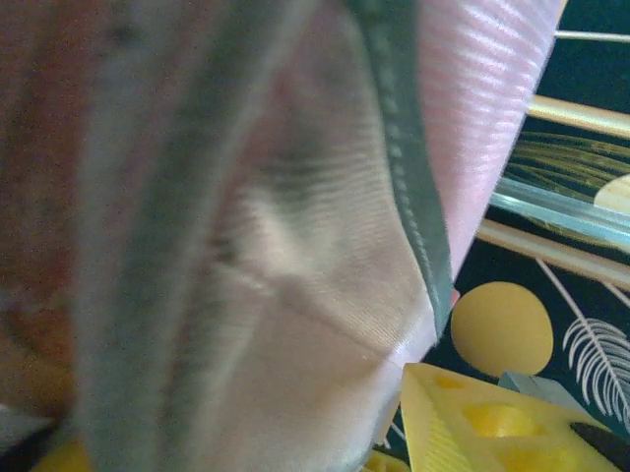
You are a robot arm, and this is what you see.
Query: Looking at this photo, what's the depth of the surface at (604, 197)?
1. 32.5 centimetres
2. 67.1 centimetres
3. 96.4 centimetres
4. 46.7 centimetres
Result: 2.
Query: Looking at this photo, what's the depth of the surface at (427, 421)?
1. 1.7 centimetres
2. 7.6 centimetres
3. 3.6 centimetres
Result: 2.
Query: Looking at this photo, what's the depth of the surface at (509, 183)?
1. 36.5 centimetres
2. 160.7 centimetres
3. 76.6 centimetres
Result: 3.
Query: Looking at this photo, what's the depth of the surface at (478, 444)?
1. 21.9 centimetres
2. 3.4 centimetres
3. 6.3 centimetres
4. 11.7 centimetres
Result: 3.
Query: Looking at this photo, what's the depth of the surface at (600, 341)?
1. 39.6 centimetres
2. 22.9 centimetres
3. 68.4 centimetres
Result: 3.
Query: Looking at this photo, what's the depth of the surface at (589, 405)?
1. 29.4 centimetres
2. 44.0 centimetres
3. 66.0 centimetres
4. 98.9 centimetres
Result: 3.
